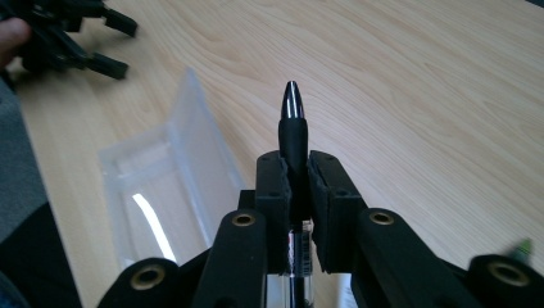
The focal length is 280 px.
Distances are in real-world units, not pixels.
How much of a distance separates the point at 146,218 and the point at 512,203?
0.32 meters

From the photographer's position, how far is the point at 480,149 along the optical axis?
263mm

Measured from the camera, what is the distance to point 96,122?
320 millimetres

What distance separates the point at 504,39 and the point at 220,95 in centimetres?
34.8

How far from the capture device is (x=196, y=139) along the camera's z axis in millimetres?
296

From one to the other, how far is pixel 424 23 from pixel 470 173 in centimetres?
21.7

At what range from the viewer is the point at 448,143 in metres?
0.27

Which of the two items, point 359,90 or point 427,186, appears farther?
point 359,90

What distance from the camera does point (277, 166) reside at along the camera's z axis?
0.10 meters

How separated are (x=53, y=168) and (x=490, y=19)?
0.55 metres

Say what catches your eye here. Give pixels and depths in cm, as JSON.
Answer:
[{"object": "case", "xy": [168, 186], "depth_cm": 27.1}, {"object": "pen", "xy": [293, 137], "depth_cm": 9.6}]

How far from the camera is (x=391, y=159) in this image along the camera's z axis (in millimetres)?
265

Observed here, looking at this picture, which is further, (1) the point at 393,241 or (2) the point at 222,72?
(2) the point at 222,72

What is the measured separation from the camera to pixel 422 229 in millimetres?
231

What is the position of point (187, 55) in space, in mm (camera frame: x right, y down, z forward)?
(-109, -130, 365)

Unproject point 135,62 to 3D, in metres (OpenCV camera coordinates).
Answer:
(-0.180, -0.123, 0.368)

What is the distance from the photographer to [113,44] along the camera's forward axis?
1.284ft
